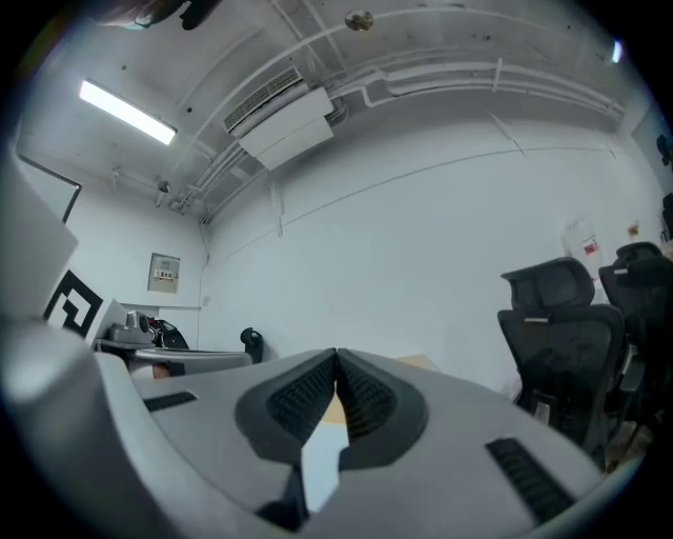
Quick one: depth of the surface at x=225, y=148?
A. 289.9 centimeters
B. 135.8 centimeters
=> B.
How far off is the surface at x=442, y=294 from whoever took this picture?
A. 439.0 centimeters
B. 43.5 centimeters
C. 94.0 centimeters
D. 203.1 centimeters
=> C.
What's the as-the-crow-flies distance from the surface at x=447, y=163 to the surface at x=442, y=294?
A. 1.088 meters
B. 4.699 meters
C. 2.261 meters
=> A.
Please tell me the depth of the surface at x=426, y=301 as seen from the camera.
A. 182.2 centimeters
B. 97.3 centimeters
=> B.
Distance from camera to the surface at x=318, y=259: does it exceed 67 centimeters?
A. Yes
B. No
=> A.
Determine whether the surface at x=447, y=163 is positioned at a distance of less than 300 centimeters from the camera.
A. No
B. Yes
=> B.
